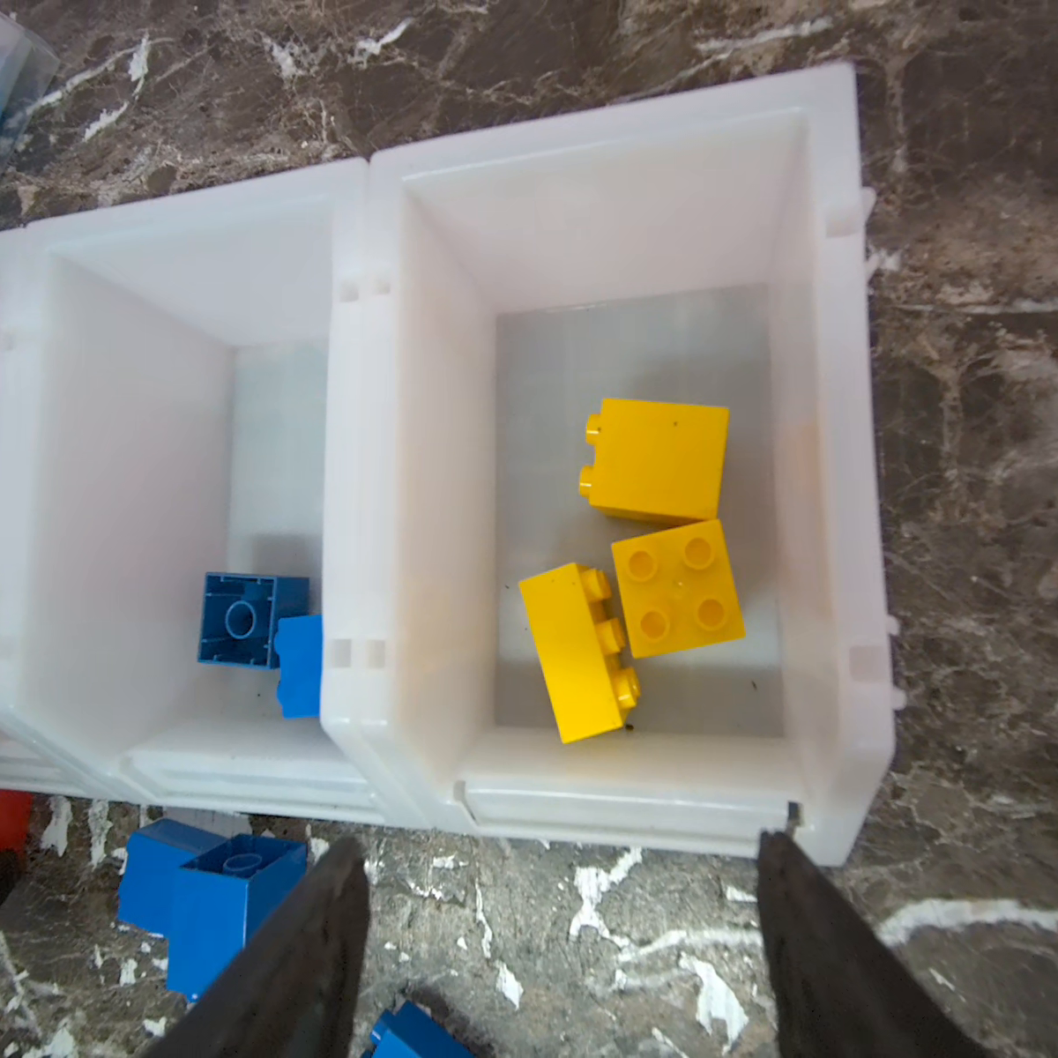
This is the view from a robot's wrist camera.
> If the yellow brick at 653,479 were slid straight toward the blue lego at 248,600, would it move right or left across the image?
left
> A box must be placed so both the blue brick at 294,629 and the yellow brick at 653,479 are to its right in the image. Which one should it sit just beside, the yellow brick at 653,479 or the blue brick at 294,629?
the blue brick
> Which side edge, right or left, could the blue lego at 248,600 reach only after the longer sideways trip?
right
